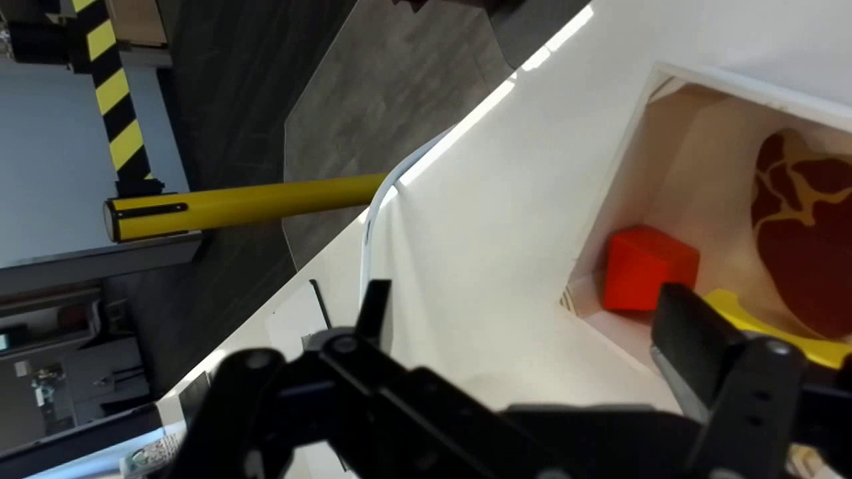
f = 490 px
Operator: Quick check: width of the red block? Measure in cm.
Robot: Roughly 4.7 centimeters.
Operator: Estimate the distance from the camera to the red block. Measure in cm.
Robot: Somewhere near 24.2 centimeters.
